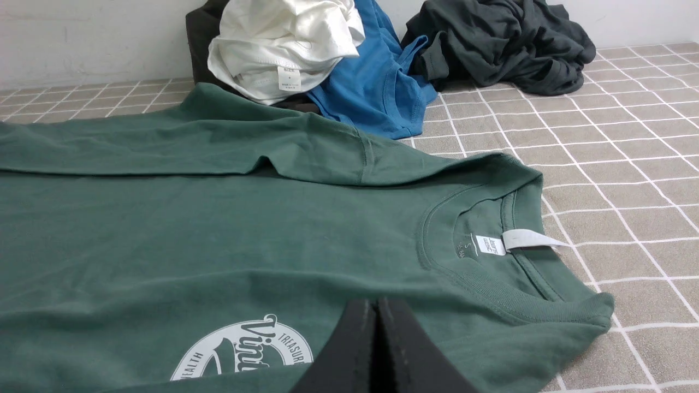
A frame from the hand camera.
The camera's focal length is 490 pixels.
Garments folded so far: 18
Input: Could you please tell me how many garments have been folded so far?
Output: 18 garments
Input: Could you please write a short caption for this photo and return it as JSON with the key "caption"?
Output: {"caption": "A green shirt spread out on a tiled surface, with other clothes piled behind it"}
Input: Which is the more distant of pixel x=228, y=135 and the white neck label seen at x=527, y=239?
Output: Pixel x=228, y=135.
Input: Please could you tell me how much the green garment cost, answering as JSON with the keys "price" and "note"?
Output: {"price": null, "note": "The price can't be determined from the photo."}
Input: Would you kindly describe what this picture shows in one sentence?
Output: A dark green garment with a white printed design lies on a surface with a grid of pale lines, with white, blue and black fabrics heaped behind it and a dark gripper at the bottom edge.
